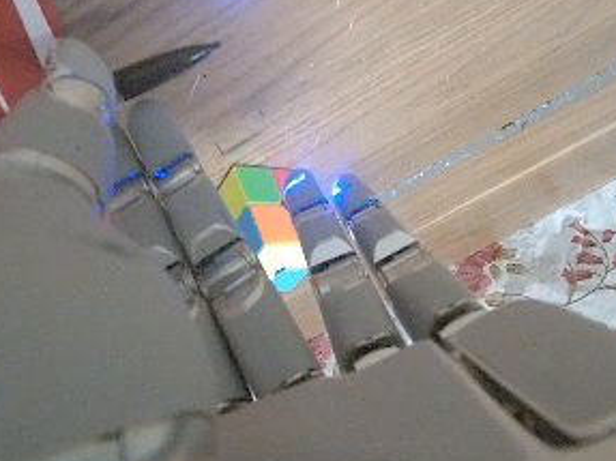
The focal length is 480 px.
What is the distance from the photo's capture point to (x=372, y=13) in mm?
218

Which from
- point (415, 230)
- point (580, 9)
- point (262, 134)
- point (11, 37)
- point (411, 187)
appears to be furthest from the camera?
point (415, 230)

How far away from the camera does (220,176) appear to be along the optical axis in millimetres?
260

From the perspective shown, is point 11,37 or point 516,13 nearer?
point 11,37

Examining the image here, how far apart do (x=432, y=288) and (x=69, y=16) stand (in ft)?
0.459

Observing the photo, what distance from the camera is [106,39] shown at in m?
0.172

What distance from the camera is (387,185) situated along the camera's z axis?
1.157 feet

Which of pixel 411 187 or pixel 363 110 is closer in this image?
pixel 363 110

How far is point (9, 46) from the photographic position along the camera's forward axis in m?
0.120

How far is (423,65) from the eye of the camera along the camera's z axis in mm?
261

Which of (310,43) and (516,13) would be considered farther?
(516,13)

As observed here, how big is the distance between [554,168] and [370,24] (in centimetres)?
32.4

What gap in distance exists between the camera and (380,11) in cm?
21.9

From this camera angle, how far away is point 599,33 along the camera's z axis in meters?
0.313

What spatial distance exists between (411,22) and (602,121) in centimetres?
28.1

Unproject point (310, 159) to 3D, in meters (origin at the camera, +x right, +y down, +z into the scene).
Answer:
(0.001, -0.037, 0.285)

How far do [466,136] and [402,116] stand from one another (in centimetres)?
7.7

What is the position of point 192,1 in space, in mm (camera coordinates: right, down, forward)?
(-42, -74, 175)

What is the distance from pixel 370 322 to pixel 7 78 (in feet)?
0.366

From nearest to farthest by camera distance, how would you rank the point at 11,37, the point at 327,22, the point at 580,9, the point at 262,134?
the point at 11,37, the point at 327,22, the point at 262,134, the point at 580,9

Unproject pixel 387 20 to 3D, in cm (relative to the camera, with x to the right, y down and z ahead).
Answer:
(3.5, -8.6, 22.4)

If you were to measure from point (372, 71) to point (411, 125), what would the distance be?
0.064m

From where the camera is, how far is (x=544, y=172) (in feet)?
1.539
